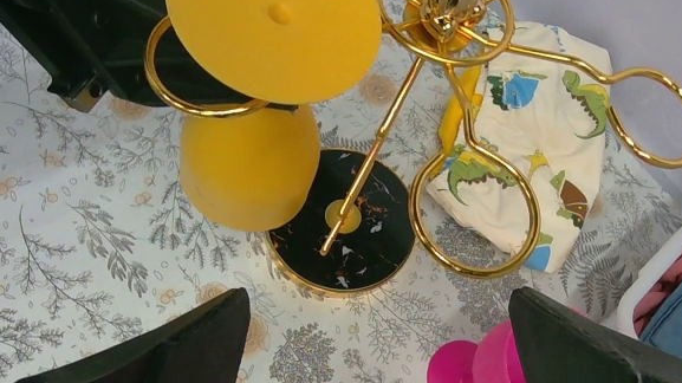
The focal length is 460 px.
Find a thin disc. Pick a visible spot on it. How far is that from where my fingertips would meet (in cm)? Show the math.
Where the fingertips would meet: at (380, 294), depth ~ 14.9 cm
Thin disc: at (281, 24), depth ~ 16.5 cm
Ahead = object depth - fingertip depth = 16.5 - 14.9 = 1.6 cm
Right of the fingertips ~ -3.5 cm
Down from the fingertips ~ -9.5 cm
Straight-line distance = sqrt(ahead**2 + right**2 + down**2) = sqrt(1.6**2 + (-3.5)**2 + (-9.5)**2) = 10.2 cm
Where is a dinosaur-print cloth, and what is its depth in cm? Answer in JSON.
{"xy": [541, 114], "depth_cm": 52.2}
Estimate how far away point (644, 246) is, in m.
0.565
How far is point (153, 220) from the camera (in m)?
0.430
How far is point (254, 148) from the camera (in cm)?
23.5
